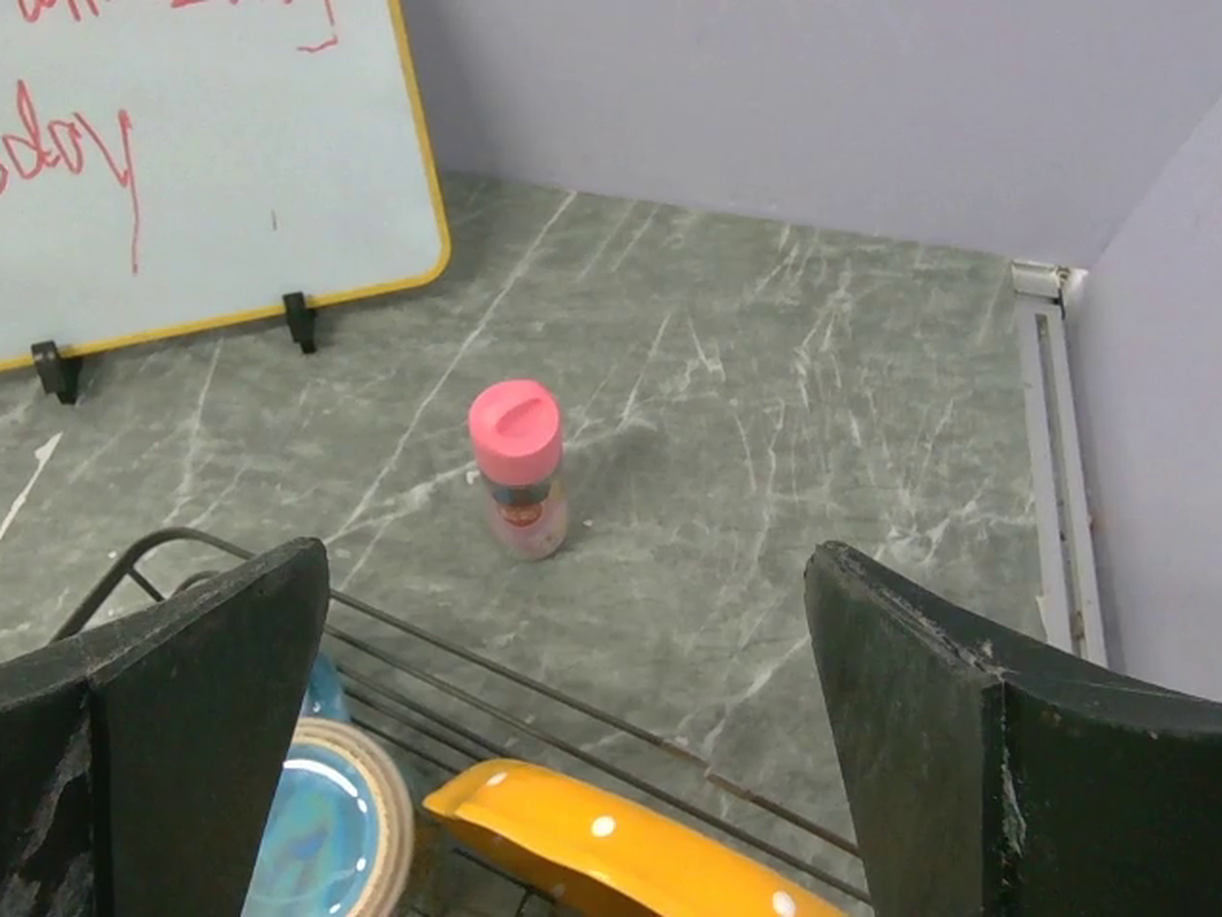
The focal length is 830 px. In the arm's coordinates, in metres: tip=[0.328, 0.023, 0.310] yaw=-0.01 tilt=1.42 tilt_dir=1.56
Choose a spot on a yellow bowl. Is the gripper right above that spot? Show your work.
Yellow bowl: at (608, 854)
Going straight down, the gripper lands at: (576, 816)
Error right in the image: about 0.010 m
Error up in the image: about -0.037 m
Image right, in the arm's axes = (cos(yaw), sin(yaw)) = (cos(-0.01), sin(-0.01)) = (1.000, -0.010)
Image up, in the arm's axes = (-sin(yaw), cos(yaw)) = (0.010, 1.000)
Move = error right * image right + error up * image up = 0.010 * (1.000, -0.010) + (-0.037) * (0.010, 1.000) = (0.010, -0.037) m
New position = tip + move = (0.328, 0.023) + (0.010, -0.037) = (0.338, -0.014) m
Length of the move = sqrt(0.010^2 + (-0.037)^2) = 0.038 m
Lined up (within 0.02 m)? 0.038 >= 0.02, so no
